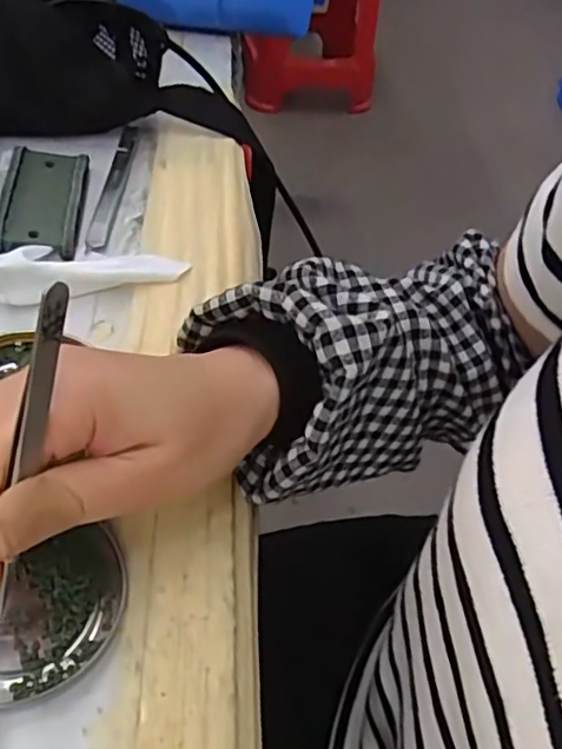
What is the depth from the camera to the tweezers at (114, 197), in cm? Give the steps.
Edges: (134, 126), (92, 252)
Actual size across the line of sight ~ 8.4 cm
Size in pixels = sqrt((134 - 92)**2 + (252 - 126)**2) = 133 px
Focal length ~ 690 px
Distance from the camera = focal length * actual size / size in pixels = 690 * 8.4 / 133 = 43.6 cm
